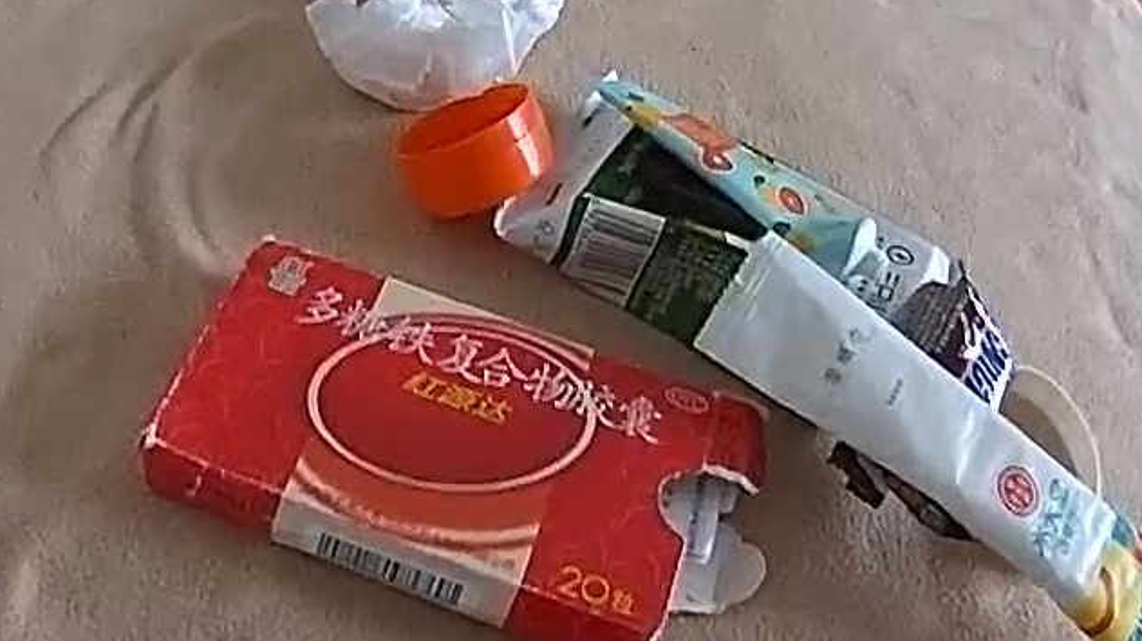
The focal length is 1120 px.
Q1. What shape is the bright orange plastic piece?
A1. It is round, like a short, wide cylinder.

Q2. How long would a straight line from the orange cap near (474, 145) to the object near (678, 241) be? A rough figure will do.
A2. 7 cm.

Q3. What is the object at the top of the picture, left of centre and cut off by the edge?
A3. A crumpled white plastic bag

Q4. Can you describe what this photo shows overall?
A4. Several pieces of used packaging and other small items are lying on a soft beige cloth. There is a box with Chinese writing, some empty wrappers and sachets, a plastic ring-like piece and a bunched-up white plastic bag.

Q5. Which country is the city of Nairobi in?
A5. Nairobi is in Kenya.

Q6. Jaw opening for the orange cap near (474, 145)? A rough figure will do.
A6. 5 cm.

